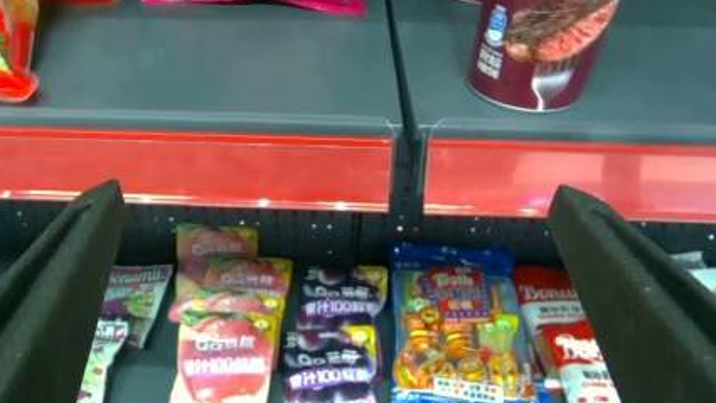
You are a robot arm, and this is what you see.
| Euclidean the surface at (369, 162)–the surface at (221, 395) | 369 mm |
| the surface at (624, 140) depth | 302 mm |
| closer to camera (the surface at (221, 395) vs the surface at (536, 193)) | The surface at (536, 193) |
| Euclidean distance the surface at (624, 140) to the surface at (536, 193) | 50 mm |
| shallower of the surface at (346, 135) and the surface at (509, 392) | The surface at (346, 135) |
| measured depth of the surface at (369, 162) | 296 mm |
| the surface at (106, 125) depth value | 285 mm |
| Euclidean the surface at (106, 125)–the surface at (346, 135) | 127 mm |
